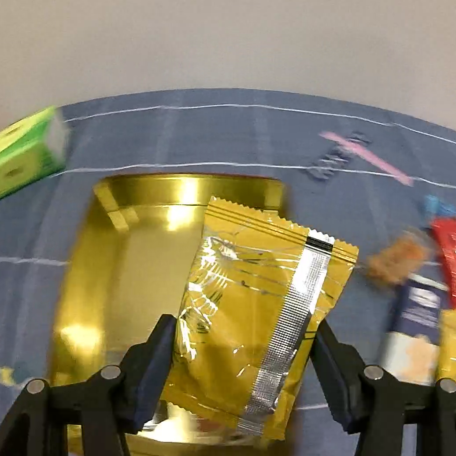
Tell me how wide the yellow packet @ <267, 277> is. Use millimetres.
57 mm
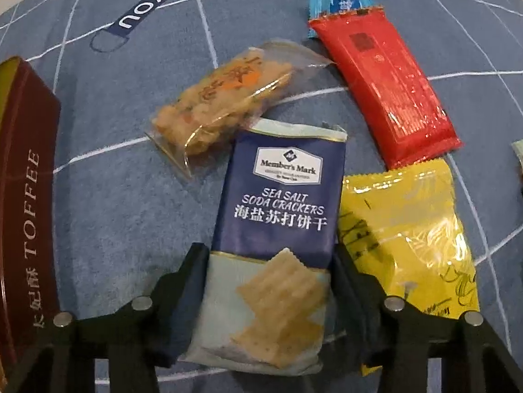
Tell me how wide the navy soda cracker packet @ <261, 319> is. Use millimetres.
48 mm
